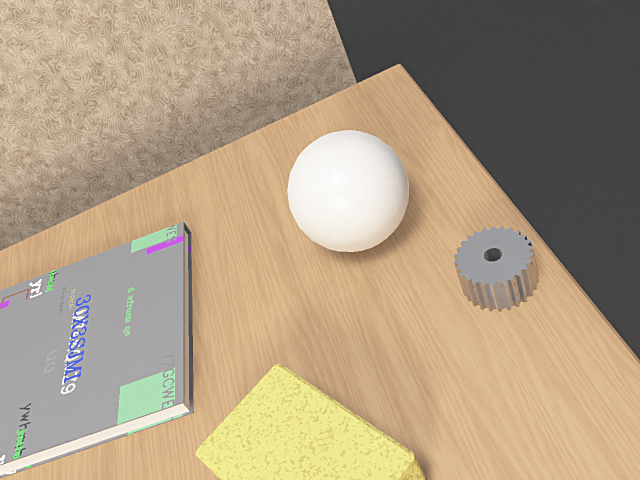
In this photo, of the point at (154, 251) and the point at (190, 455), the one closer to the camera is the point at (190, 455).
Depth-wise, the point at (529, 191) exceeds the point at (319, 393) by 106 centimeters.
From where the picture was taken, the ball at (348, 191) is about 36 centimeters away.
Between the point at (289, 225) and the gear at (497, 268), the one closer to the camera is the gear at (497, 268).
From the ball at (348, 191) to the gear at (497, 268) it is 8 centimeters.
